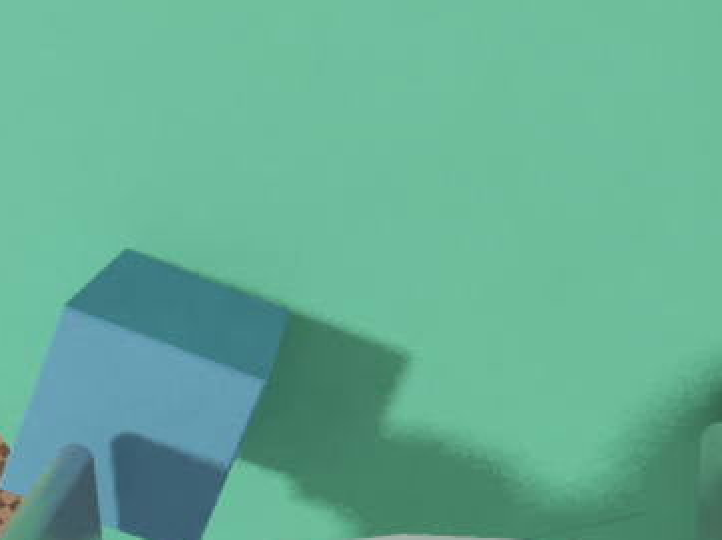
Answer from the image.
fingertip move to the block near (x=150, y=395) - 0.038 m left, 0.014 m up, 0.006 m forward
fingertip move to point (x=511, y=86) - 0.021 m right, 0.058 m up, 0.039 m forward
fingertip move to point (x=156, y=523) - 0.038 m left, 0.008 m down, 0.006 m forward
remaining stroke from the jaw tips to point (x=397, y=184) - 0.039 m
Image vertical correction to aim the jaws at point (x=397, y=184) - up
